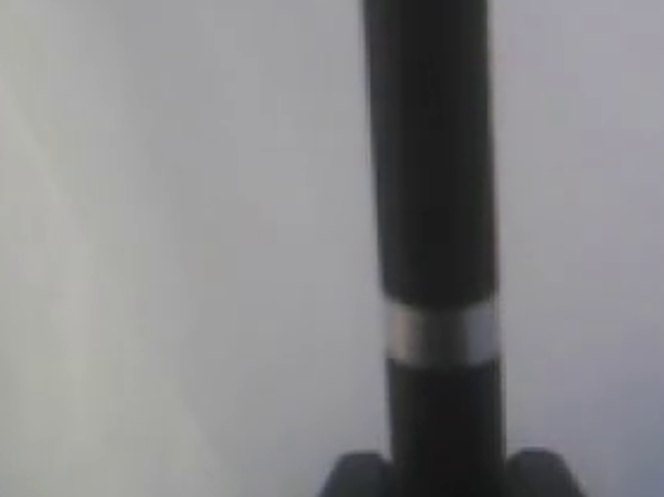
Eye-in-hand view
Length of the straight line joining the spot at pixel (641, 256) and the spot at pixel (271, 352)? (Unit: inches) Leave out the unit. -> 6.9
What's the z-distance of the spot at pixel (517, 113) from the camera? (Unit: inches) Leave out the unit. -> 19.7
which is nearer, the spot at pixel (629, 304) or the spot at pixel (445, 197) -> spot at pixel (445, 197)
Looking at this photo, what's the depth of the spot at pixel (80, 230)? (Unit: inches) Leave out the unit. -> 19.6
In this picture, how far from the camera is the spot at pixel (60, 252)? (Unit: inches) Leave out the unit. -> 19.7
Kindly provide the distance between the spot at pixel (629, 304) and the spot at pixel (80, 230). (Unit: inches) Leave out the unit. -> 9.8
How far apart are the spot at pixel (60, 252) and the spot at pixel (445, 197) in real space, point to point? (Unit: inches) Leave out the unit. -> 16.9
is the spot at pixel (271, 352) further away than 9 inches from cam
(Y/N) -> Y.
